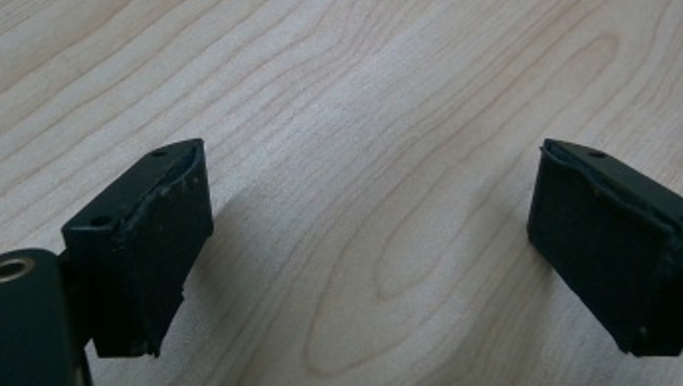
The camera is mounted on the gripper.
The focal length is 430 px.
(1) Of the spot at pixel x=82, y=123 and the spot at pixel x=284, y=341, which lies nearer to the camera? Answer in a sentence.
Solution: Out of the spot at pixel x=82, y=123 and the spot at pixel x=284, y=341, closest to the camera is the spot at pixel x=284, y=341.
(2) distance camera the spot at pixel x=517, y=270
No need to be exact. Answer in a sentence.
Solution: The picture puts the spot at pixel x=517, y=270 at a depth of 99 mm.
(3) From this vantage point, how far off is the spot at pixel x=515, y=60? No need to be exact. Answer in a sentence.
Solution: The camera is separated from the spot at pixel x=515, y=60 by 123 mm.
